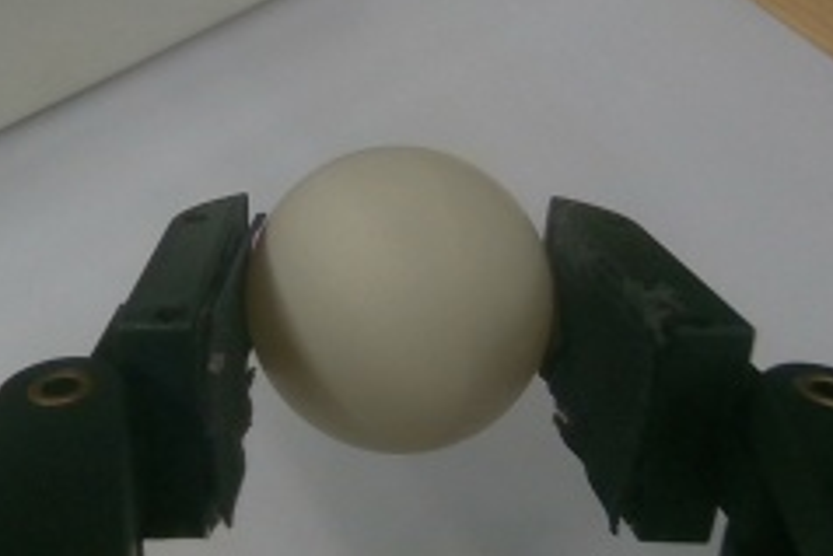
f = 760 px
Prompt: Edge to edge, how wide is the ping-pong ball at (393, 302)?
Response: 3.7cm.

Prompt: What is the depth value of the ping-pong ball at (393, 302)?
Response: 8.9cm.

